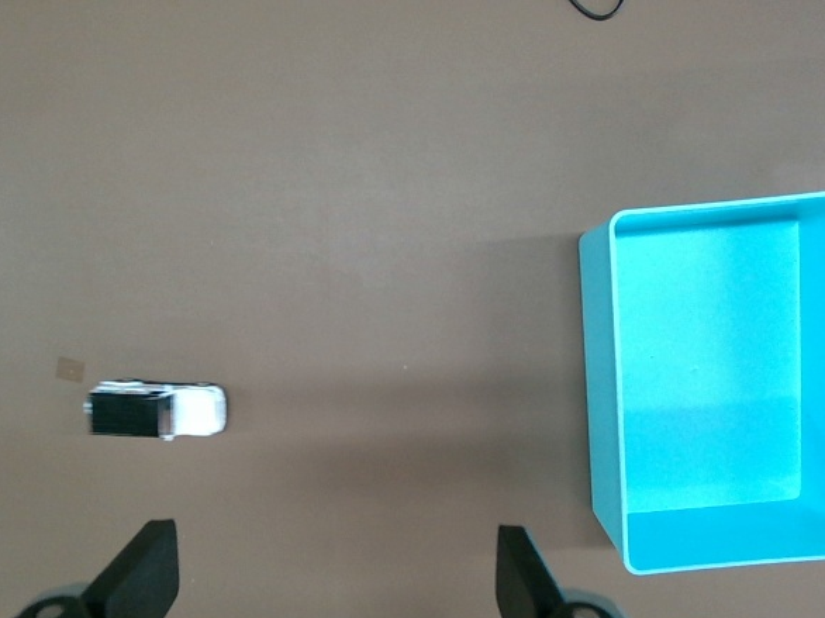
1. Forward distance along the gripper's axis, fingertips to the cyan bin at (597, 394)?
0.364 metres
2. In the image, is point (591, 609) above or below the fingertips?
Below
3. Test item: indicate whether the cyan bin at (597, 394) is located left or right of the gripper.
Right
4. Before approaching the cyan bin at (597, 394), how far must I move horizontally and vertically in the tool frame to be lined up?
Right by 0.229 metres and down by 0.036 metres
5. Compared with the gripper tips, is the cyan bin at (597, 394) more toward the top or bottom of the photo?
Top
